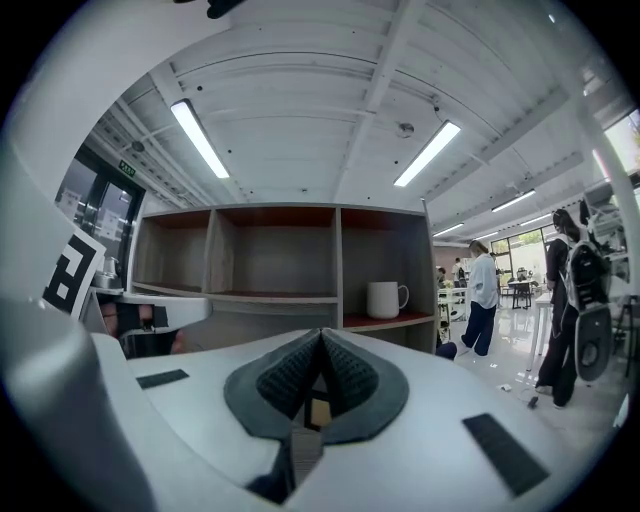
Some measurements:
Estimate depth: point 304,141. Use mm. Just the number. 1793
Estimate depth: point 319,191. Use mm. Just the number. 3006
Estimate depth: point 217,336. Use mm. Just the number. 390
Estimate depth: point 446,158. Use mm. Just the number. 1811
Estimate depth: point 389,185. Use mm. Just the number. 2734
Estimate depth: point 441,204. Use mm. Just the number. 3000
